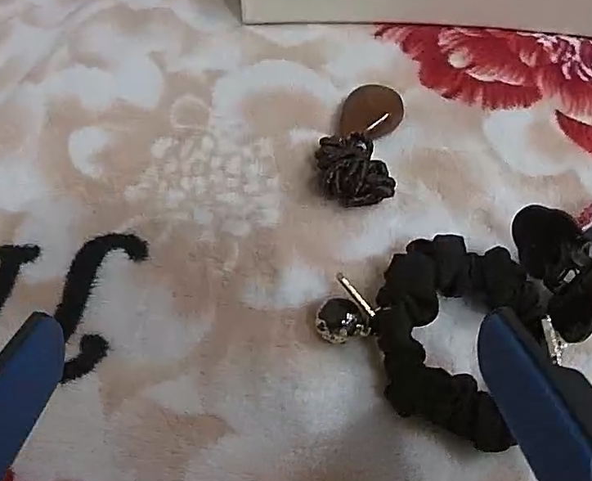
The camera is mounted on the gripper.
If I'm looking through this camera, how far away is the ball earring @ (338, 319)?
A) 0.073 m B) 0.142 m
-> B)
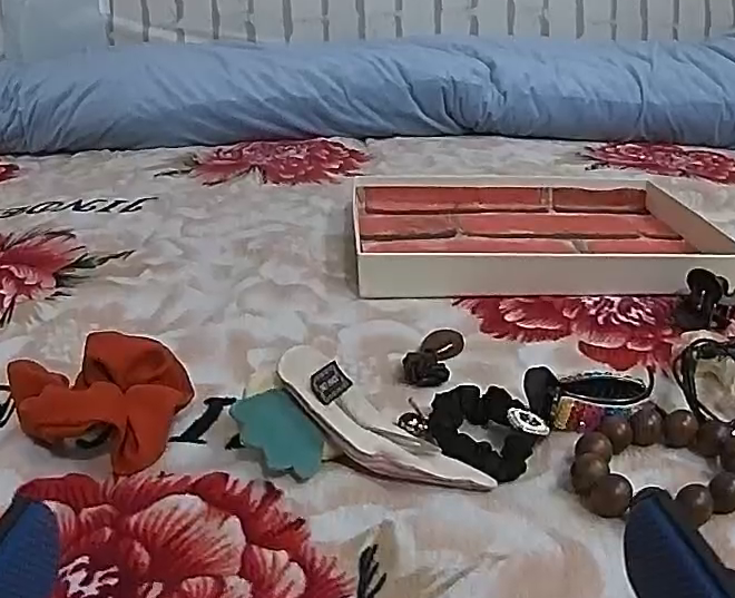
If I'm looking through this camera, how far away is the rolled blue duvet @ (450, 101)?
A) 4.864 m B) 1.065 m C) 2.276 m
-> B)
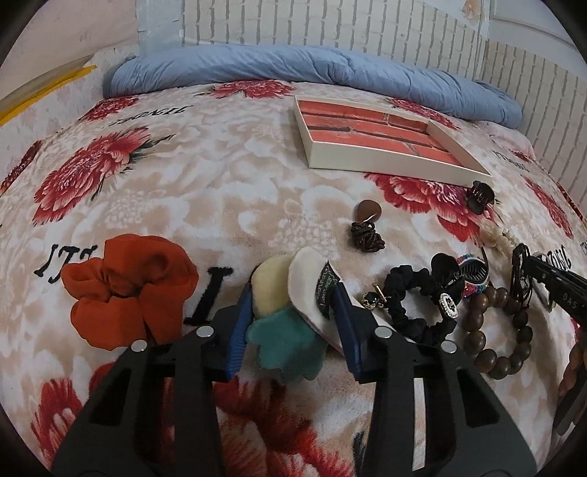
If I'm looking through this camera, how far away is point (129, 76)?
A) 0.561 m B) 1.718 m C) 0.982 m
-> A)
